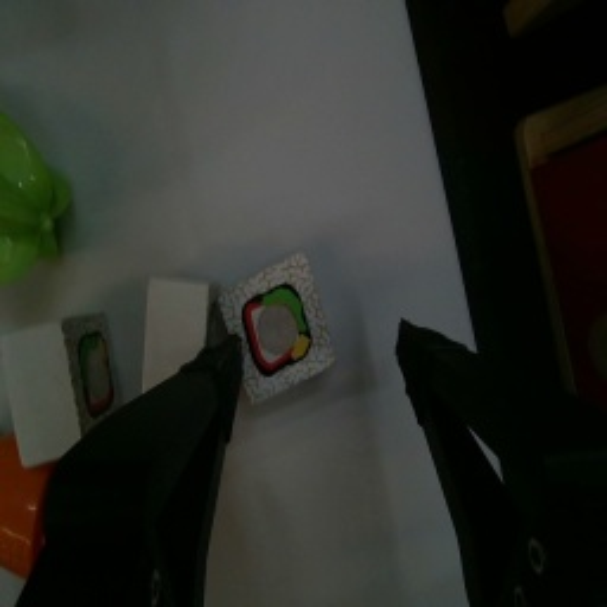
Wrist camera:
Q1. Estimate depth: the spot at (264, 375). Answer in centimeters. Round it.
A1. 14 cm

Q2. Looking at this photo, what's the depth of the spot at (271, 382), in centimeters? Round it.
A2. 14 cm

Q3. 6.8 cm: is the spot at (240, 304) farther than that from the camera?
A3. Yes

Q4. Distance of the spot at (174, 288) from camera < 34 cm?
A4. Yes

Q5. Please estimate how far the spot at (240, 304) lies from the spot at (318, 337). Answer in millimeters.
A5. 31 mm

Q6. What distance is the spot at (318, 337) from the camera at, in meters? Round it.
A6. 0.14 m

